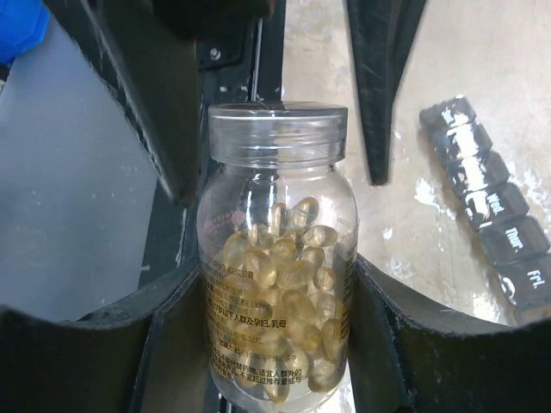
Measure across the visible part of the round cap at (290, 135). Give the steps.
Physical size ~ 3.7 cm
Opposite edges: (209, 135), (345, 135)
Size in pixels = 345 - 209 = 136 px
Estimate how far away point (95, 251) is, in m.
0.401
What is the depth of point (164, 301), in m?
0.085
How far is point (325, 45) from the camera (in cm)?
38.5
